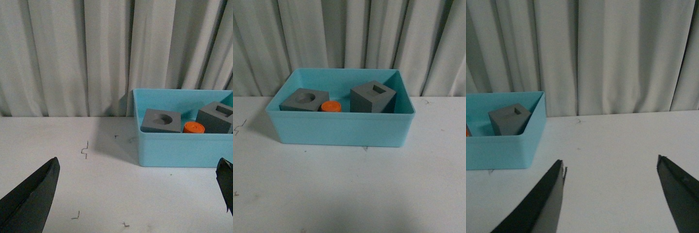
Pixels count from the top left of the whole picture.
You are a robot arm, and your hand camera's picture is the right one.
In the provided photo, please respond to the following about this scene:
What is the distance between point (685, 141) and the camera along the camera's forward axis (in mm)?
522

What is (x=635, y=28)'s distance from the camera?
1.697ft

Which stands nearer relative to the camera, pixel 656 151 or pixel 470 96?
pixel 656 151

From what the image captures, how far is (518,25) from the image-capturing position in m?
0.488

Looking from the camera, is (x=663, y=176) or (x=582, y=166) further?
(x=582, y=166)

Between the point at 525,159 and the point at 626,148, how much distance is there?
25.5 centimetres

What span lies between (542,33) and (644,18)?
0.891 ft

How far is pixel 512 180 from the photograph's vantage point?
42.9cm

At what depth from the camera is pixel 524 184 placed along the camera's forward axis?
1.373ft

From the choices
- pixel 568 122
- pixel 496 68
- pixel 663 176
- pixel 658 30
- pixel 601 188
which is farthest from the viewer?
pixel 568 122

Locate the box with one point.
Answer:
[485, 151]

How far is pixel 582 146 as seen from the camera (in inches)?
20.54

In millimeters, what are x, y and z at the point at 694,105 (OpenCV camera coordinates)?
(384, -39, 652)

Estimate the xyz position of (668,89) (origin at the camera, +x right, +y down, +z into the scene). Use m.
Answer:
(0.272, -0.087, 0.607)

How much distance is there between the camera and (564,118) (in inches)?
25.64

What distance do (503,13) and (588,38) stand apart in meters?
0.221

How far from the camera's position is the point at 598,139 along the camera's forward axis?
0.545m

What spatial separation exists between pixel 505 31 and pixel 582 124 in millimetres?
337
